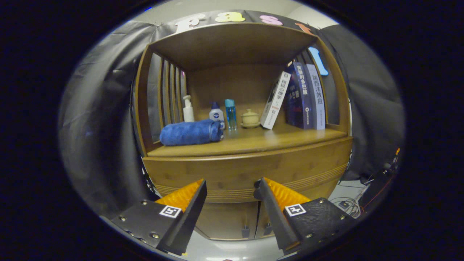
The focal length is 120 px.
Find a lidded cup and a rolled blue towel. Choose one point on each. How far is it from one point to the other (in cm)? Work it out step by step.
Lidded cup: pixel (250, 118), depth ≈ 46.0 cm
Rolled blue towel: pixel (191, 133), depth ≈ 28.1 cm
Difference in the image plane ≈ 18.2 cm
Depth difference = 46.0 - 28.1 = 17.9 cm
Straight-line distance = sqrt(difference in the image plane^2 + depth difference^2) = sqrt(18.2^2 + 17.9^2) = 25.5 cm
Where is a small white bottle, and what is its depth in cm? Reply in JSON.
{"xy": [216, 114], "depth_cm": 48.9}
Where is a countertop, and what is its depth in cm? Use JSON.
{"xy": [275, 139], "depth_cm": 26.5}
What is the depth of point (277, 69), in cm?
51.3
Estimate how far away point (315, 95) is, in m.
0.286
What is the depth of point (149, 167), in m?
0.227
